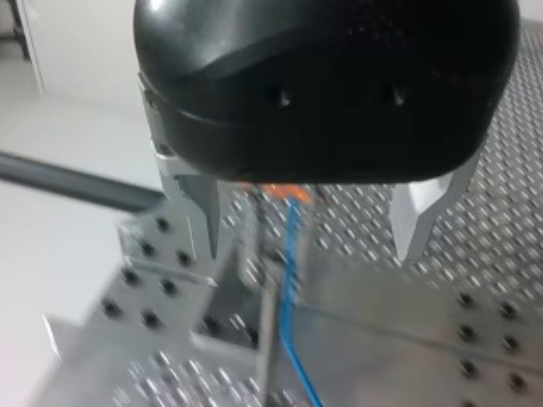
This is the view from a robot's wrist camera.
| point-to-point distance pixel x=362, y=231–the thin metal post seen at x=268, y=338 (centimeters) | 19.3 |
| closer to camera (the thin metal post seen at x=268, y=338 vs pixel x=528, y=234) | thin metal post seen at x=268, y=338 |
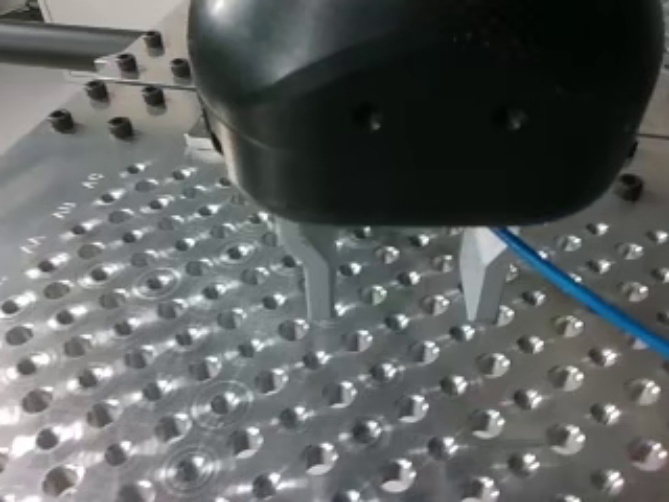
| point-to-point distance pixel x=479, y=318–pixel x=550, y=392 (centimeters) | 2.9 |
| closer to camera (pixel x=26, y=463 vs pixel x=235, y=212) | pixel x=26, y=463 |
